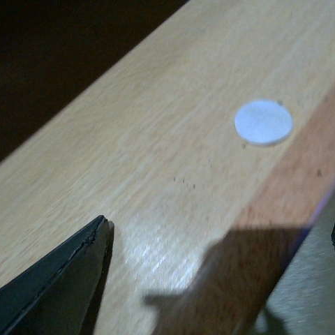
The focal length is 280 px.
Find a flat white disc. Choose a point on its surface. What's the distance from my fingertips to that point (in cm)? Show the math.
Where the fingertips would meet: pixel (220, 230), depth ~ 10.2 cm
Flat white disc: pixel (263, 122), depth ~ 12.3 cm
Ahead = object depth - fingertip depth = 12.3 - 10.2 = 2.1 cm
Right of the fingertips ~ 2.1 cm
Down from the fingertips ~ -4.3 cm
Straight-line distance = sqrt(ahead**2 + right**2 + down**2) = sqrt(2.1**2 + 2.1**2 + (-4.3)**2) = 5.2 cm
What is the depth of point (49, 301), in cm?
6.9
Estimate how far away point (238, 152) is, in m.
0.118
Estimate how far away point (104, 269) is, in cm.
10.0
